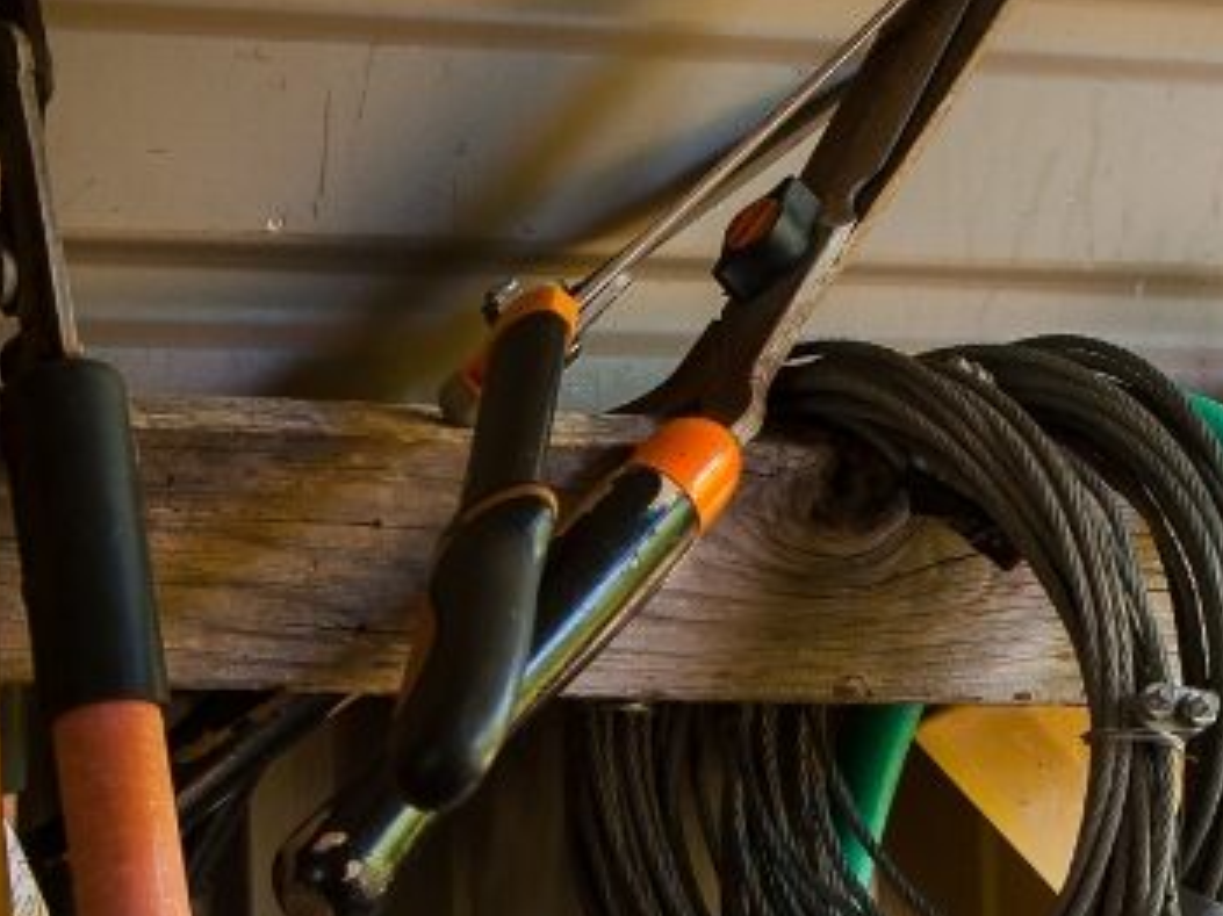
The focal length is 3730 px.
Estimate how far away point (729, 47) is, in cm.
167.3
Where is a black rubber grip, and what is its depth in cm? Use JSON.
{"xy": [486, 576], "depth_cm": 124.3}
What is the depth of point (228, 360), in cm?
163.1
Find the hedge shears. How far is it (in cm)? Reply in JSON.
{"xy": [709, 391], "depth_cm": 146.3}
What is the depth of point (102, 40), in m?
1.600
